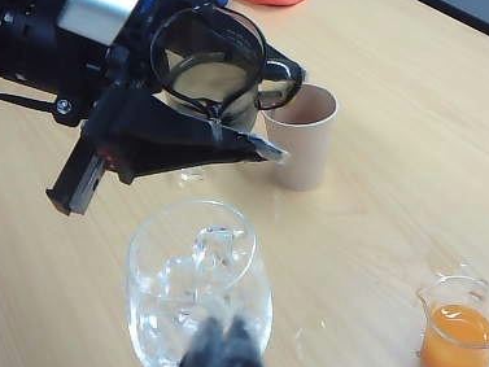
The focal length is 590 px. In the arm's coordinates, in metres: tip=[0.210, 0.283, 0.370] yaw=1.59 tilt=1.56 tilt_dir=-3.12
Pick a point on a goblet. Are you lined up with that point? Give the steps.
Goblet: pixel (200, 282)
Where the gripper would land, going straight down: below the picture
Error right in the picture ≈ -0.037 m
Error up in the picture ≈ 0.152 m
Picture right, in the arm's axes = (cos(yaw), sin(yaw)) = (cos(1.59), sin(1.59)) = (-0.019, 1.000)
Picture up, in the arm's axes = (-sin(yaw), cos(yaw)) = (-1.000, -0.019)
Move = error right × picture right + error up × picture up = -0.037 × (-0.019, 1.000) + 0.152 × (-1.000, -0.019) = (-0.151, -0.040) m
New position = tip + move = (0.210, 0.283) + (-0.151, -0.040) = (0.059, 0.243) m
Distance to move = √((-0.151)² + (-0.040)²) = 0.156 m
Lined up (within 0.02 m)? 0.156 ≥ 0.02, so no
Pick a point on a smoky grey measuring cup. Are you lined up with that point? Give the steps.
Smoky grey measuring cup: pixel (212, 48)
Where the gripper would land, going straight down: below the picture
Error right in the picture ≈ -0.033 m
Error up in the picture ≈ 0.213 m
Picture right, in the arm's axes = (cos(yaw), sin(yaw)) = (cos(1.59), sin(1.59)) = (-0.019, 1.000)
Picture up, in the arm's axes = (-sin(yaw), cos(yaw)) = (-1.000, -0.019)
Move = error right × picture right + error up × picture up = -0.033 × (-0.019, 1.000) + 0.213 × (-1.000, -0.019) = (-0.212, -0.037) m
New position = tip + move = (0.210, 0.283) + (-0.212, -0.037) = (-0.002, 0.246) m
Distance to move = √((-0.212)² + (-0.037)²) = 0.215 m
Lined up (within 0.02 m)? 0.215 ≥ 0.02, so no
